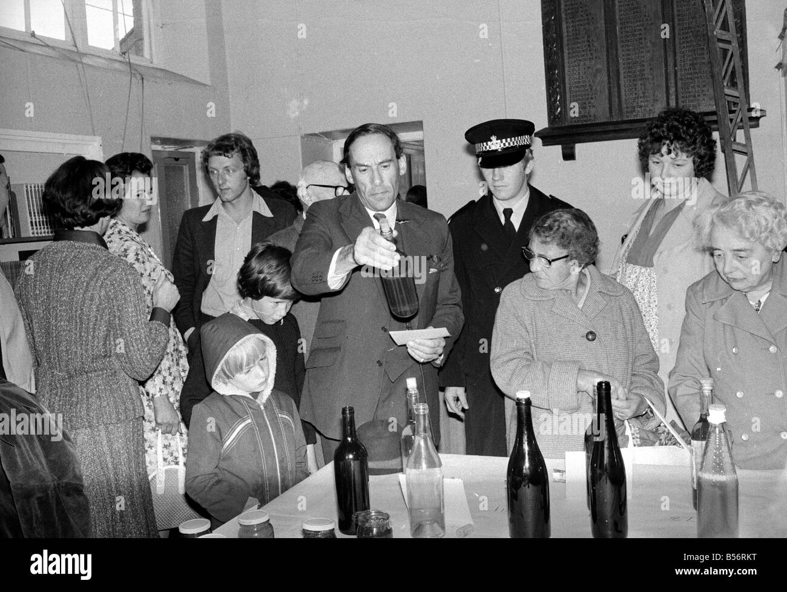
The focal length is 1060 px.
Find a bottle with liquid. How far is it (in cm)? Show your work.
Pixel: (608, 474)
Edges: (605, 380), (611, 537)
Size in pixels = √((611 − 605)² + (537 − 380)²) = 157 px
Physical size ≈ 34.0 cm
Depth = focal length × physical size / size in pixels = 1060 × 34.0 / 157 = 229.6 cm
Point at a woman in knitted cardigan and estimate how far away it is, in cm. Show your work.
Pixel: (95, 345)
Edges: (70, 160), (123, 534)
Size in pixels = √((123 − 70)² + (534 − 160)²) = 378 px
Physical size ≈ 103.1 cm
Depth = focal length × physical size / size in pixels = 1060 × 103.1 / 378 = 289.1 cm
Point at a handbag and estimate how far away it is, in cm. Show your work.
Pixel: (170, 490)
Edges: (160, 430), (173, 528)
Size in pixels = √((173 − 160)² + (528 − 430)²) = 99 px
Physical size ≈ 30.9 cm
Depth = focal length × physical size / size in pixels = 1060 × 30.9 / 99 = 330.8 cm
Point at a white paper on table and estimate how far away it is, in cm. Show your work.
Pixel: (451, 503)
Edges: (399, 473), (474, 526)
Size in pixels = √((474 − 399)² + (526 − 473)²) = 92 px
Physical size ≈ 20.6 cm
Depth = focal length × physical size / size in pixels = 1060 × 20.6 / 92 = 237.3 cm
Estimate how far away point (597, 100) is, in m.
4.178
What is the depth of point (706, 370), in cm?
278.3
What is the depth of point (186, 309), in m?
3.440
